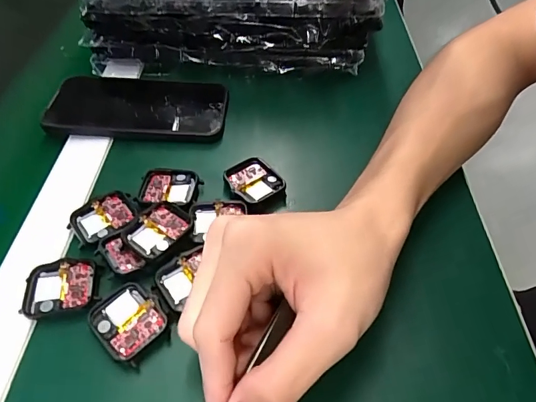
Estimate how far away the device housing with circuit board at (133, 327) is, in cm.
25.3
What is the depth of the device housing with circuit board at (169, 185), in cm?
32.1
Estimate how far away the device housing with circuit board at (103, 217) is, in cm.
30.3
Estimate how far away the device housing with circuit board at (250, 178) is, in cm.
32.5
